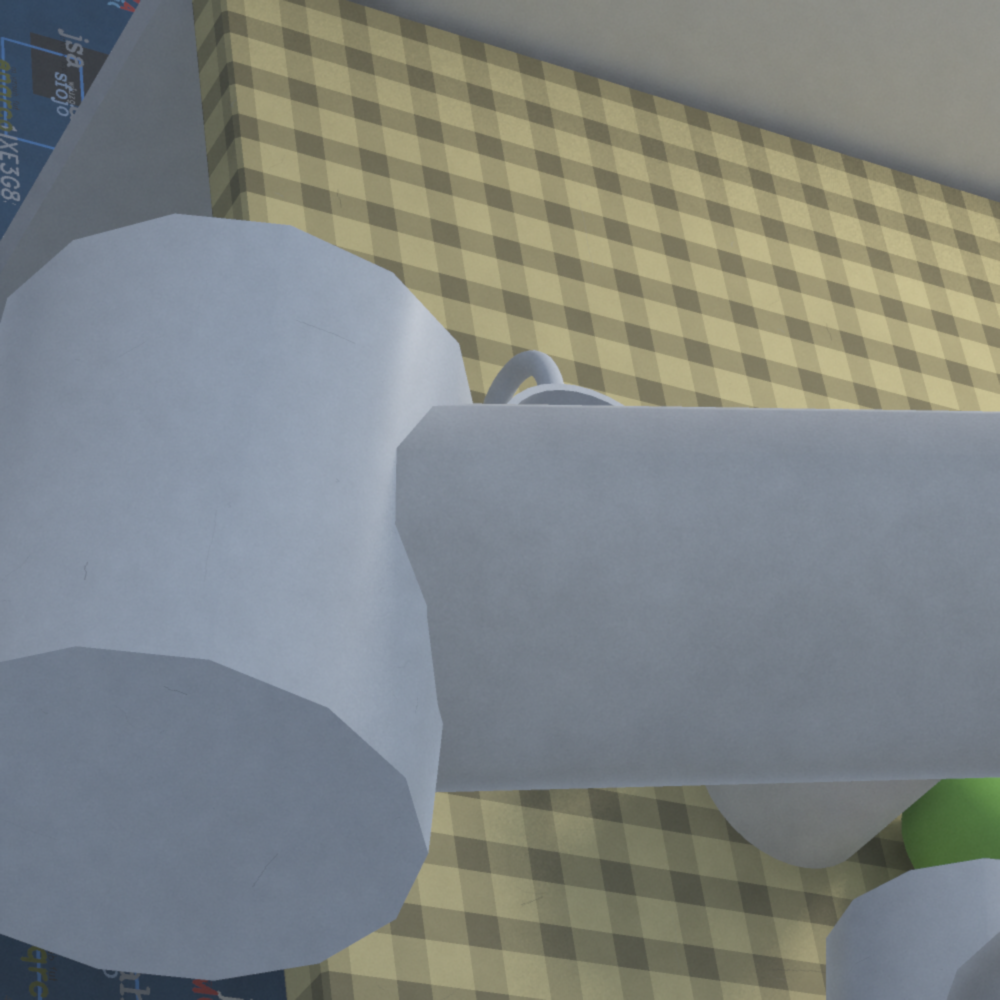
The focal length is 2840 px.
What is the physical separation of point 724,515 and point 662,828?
1.843ft

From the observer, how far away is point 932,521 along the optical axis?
1.768 ft

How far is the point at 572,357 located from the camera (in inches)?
47.61

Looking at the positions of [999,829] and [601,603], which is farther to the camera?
[999,829]

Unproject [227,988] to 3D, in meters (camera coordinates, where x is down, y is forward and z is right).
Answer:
(0.341, 1.986, -0.190)

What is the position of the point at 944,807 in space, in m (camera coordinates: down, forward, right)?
(0.118, 1.094, 0.171)

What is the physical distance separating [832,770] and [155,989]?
1.461 meters

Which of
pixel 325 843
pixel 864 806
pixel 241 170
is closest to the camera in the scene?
pixel 325 843

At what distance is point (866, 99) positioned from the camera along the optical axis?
138.4cm

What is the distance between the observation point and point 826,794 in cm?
106.5

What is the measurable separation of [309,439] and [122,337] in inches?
1.60

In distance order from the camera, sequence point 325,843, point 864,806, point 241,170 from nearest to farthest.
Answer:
point 325,843 < point 864,806 < point 241,170

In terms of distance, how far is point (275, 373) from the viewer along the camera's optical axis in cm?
50.8

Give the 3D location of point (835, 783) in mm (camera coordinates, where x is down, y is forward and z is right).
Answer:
(106, 1060, 125)

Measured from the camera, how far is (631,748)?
53.2 cm

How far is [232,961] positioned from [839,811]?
573 millimetres

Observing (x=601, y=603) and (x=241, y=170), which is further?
(x=241, y=170)

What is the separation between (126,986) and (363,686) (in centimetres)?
151.5

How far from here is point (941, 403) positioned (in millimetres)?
1322

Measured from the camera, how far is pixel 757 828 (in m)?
1.088

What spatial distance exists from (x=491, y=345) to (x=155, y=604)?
0.726m

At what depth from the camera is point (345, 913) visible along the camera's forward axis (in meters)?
0.512
